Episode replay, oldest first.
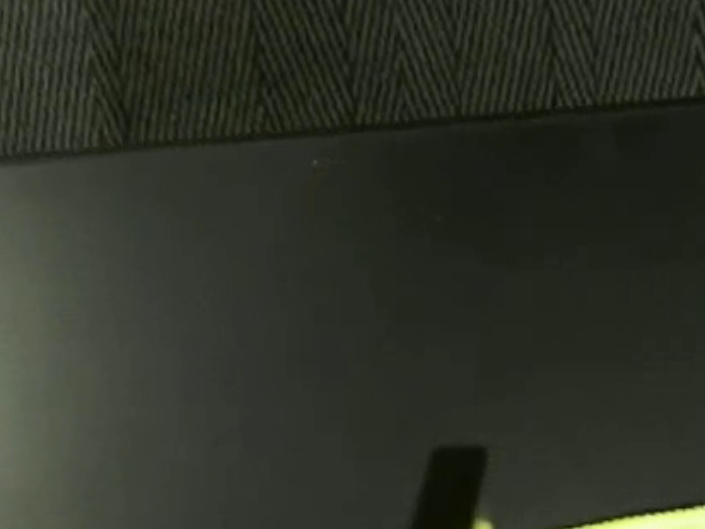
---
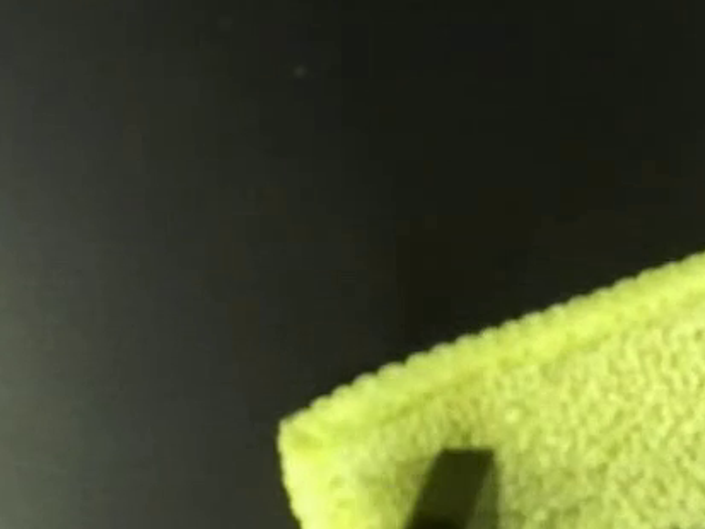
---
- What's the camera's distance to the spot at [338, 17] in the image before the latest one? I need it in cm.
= 114.0
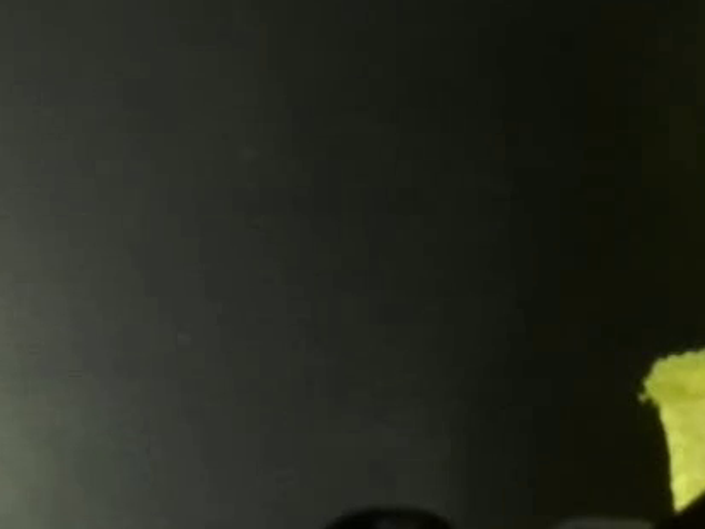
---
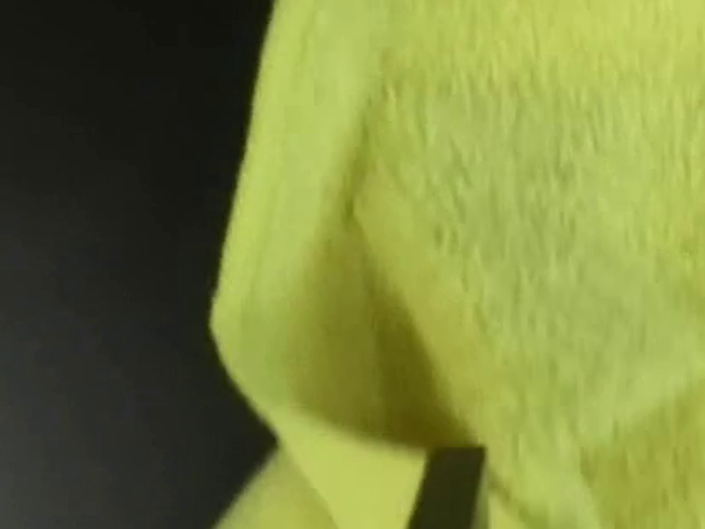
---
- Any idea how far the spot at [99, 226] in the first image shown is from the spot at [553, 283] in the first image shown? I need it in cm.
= 13.1
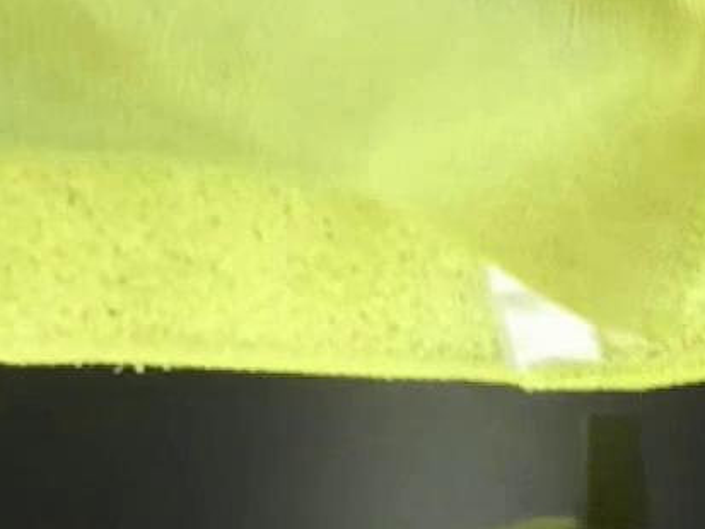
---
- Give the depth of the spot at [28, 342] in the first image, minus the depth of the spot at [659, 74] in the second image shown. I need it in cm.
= 23.9
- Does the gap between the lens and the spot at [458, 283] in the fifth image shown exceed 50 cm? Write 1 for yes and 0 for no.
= 0
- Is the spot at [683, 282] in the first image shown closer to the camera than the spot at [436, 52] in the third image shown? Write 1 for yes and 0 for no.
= 0
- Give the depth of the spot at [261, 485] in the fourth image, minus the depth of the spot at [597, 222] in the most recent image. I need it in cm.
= 3.9
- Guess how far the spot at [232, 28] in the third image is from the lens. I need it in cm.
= 22.4
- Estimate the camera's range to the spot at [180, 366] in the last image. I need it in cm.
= 24.2
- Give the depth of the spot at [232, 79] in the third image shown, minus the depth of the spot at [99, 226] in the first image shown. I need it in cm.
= -15.3
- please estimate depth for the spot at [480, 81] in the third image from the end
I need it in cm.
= 22.0
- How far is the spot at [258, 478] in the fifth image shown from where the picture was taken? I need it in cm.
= 25.0
